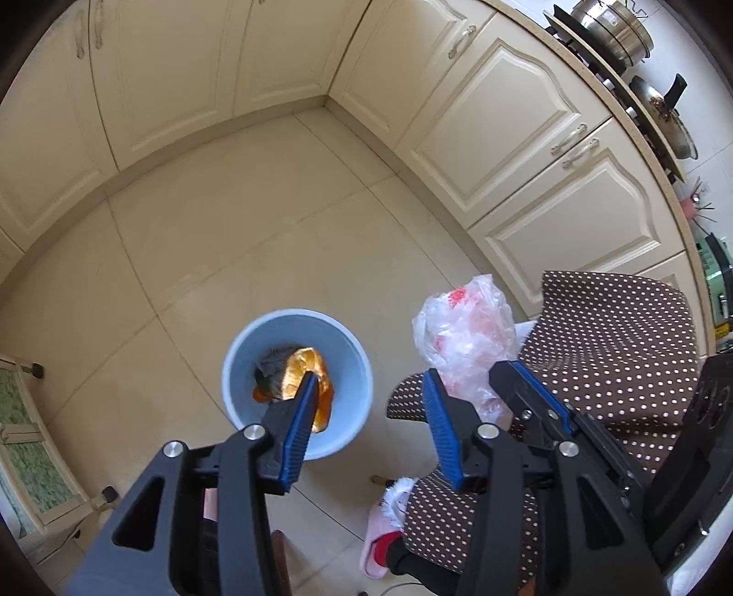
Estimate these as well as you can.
[request] Find the depth of the light blue bin at (348, 362). [inches]
[reply] The camera is 20 inches from the light blue bin at (348, 362).
[request] Find the depth of the spot at (322, 299). [inches]
[reply] The camera is 30 inches from the spot at (322, 299).
[request] Find the depth of the pink slipper at (380, 532). [inches]
[reply] The camera is 21 inches from the pink slipper at (380, 532).
[request] Find the depth of the bag at (463, 330). [inches]
[reply] The camera is 6 inches from the bag at (463, 330).
[request] Find the depth of the spot at (208, 282). [inches]
[reply] The camera is 25 inches from the spot at (208, 282).
[request] Find the depth of the spot at (178, 255). [inches]
[reply] The camera is 25 inches from the spot at (178, 255).
